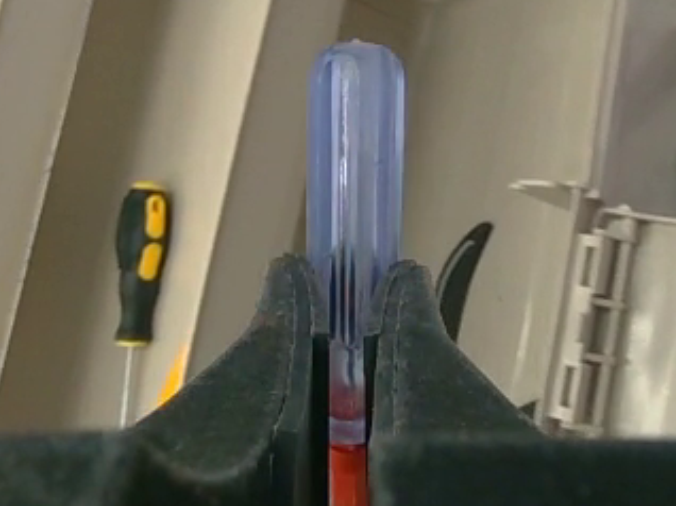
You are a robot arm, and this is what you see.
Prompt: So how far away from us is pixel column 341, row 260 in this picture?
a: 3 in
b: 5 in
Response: b

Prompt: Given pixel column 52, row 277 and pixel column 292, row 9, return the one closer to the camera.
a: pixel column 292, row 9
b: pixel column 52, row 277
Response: a

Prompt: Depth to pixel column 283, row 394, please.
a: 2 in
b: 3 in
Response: b

